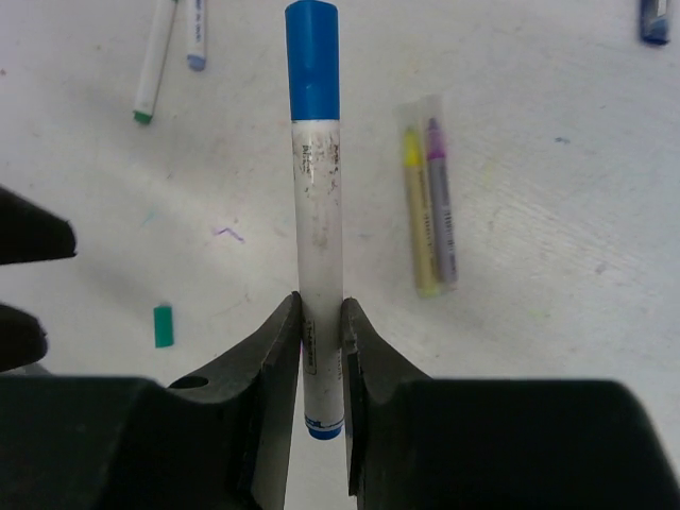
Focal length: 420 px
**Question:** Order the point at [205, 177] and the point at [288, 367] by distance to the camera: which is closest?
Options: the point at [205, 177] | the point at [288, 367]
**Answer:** the point at [288, 367]

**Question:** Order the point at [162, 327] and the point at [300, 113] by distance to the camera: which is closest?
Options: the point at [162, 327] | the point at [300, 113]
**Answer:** the point at [300, 113]

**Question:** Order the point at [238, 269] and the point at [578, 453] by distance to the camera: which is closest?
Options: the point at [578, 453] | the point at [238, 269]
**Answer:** the point at [578, 453]

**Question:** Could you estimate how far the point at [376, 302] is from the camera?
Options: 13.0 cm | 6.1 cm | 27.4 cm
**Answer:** 27.4 cm

